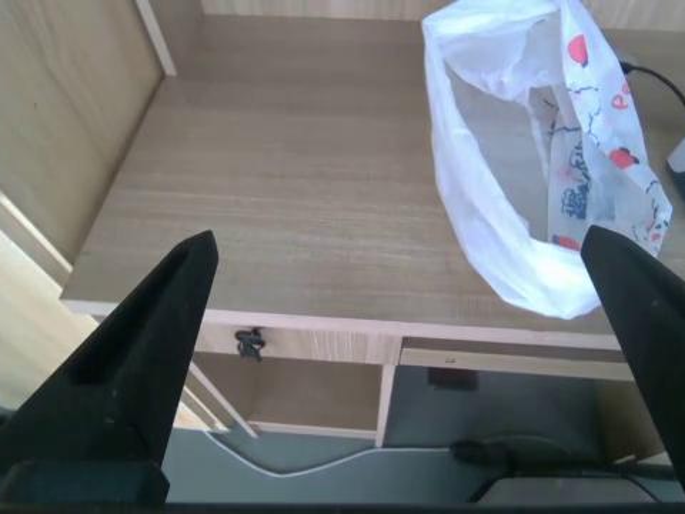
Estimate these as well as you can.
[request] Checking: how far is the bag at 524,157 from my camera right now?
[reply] Around 20.6 inches.
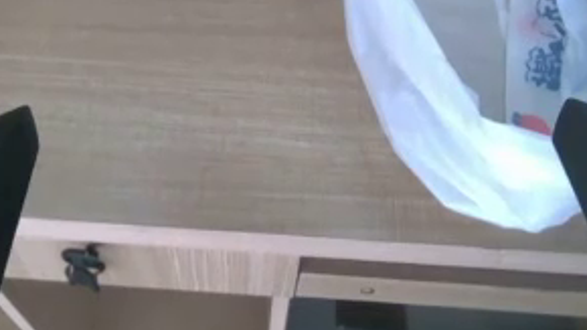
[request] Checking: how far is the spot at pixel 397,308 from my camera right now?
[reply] Around 45.6 inches.
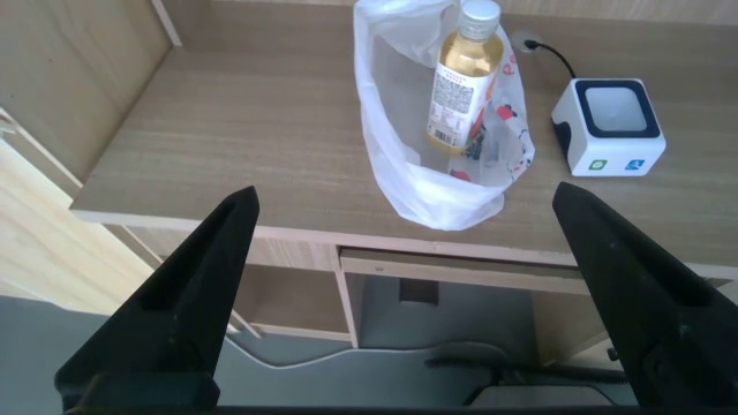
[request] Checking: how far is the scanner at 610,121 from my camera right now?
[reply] Around 18.0 inches.
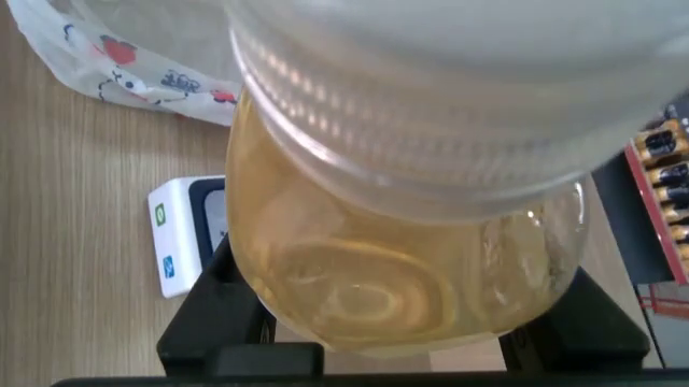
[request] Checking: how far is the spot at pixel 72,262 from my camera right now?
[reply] Around 10.6 inches.
